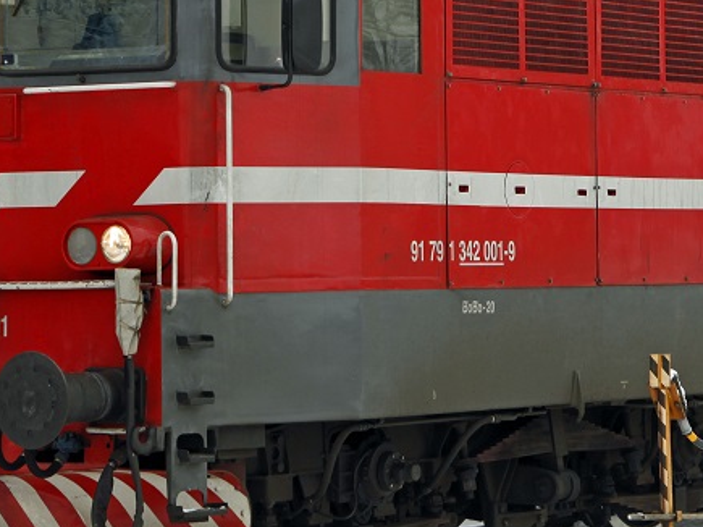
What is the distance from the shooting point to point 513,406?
11941 millimetres

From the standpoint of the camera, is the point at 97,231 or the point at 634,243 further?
the point at 634,243

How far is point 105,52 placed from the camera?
433 inches

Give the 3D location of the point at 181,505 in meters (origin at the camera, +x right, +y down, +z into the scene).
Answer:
(-0.80, 1.14, 10.75)

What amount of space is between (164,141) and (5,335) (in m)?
1.25

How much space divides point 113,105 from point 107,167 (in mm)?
297

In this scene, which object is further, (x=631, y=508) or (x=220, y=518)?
(x=631, y=508)

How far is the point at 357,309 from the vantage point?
11.1 metres

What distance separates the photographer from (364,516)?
11881mm

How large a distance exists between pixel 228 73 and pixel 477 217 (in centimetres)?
170

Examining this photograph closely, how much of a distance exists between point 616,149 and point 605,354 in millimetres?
1146

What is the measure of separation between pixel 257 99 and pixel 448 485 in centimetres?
274

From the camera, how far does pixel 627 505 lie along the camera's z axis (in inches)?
527

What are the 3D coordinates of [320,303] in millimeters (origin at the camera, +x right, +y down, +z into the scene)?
(-148, 191, 10994)

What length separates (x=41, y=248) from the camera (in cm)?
1111

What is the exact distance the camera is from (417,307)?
11.4m

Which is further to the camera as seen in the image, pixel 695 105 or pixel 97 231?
pixel 695 105

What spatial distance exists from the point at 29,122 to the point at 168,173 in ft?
2.84

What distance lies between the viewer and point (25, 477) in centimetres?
1094

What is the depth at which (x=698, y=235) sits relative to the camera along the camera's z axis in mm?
13061

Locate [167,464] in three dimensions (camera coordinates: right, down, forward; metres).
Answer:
(-0.85, 0.93, 10.54)
